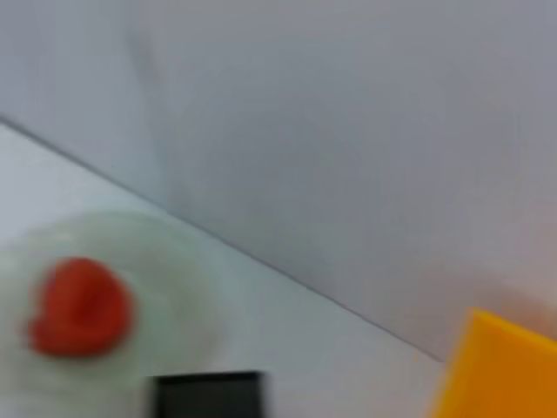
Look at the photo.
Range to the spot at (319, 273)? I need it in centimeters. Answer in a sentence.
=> The scene depth at the spot at (319, 273) is 50.1 centimeters.
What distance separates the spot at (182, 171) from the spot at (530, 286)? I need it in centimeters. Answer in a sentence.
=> The vector from the spot at (182, 171) to the spot at (530, 286) has a length of 33.5 centimeters.
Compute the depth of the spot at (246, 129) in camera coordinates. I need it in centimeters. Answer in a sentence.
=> Seen from the camera, the spot at (246, 129) lies at a depth of 44.2 centimeters.
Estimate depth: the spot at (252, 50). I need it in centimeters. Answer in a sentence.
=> The distance from the camera to the spot at (252, 50) is 38.9 centimeters.
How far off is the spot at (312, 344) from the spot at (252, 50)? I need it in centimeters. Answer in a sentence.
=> The estimated distance from the spot at (312, 344) to the spot at (252, 50) is 25.7 centimeters.
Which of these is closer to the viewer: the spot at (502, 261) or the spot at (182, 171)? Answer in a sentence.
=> Looking at the spot at (502, 261) and the spot at (182, 171), the camera sits closer to the spot at (502, 261).
